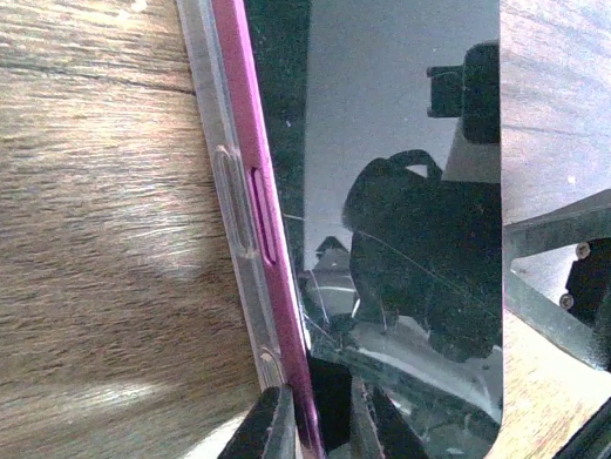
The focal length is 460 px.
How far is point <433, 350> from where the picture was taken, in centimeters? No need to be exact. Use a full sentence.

The distance from the camera to point <433, 350> is 11 centimeters.

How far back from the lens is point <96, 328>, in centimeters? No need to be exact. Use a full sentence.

From the viewpoint of this photo, point <96, 328> is 8 centimeters away.

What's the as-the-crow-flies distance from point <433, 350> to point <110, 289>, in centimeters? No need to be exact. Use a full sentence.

The 3D distance between point <433, 350> and point <110, 289> comes to 7 centimeters.

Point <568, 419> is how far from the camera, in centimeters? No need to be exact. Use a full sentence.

In camera coordinates, point <568, 419> has a depth of 26 centimeters.

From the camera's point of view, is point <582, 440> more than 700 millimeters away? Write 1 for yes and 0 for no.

0

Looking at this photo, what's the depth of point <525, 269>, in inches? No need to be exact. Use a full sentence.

Seen from the camera, point <525, 269> lies at a depth of 7 inches.

